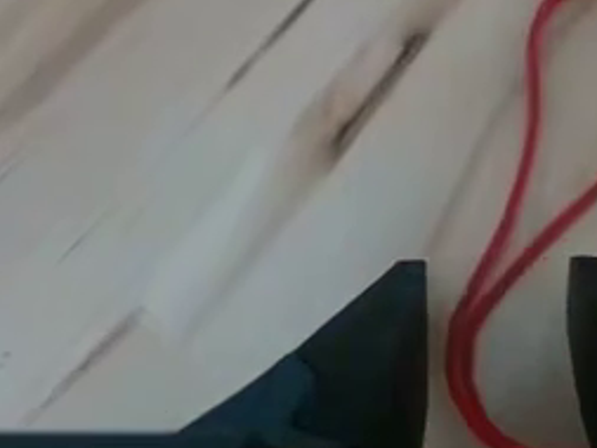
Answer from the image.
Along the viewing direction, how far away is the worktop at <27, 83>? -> around 5.0 in
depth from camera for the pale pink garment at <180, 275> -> can't see any pale pink garment
